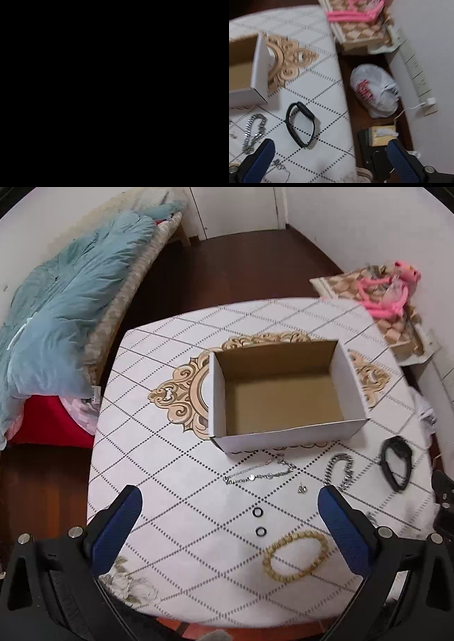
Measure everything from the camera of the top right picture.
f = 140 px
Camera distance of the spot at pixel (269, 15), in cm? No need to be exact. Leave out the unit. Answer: 33
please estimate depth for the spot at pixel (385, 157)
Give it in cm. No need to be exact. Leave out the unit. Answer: 62
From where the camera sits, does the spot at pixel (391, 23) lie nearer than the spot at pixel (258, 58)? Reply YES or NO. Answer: NO
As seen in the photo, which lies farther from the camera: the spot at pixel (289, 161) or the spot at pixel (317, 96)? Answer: spot at pixel (317, 96)
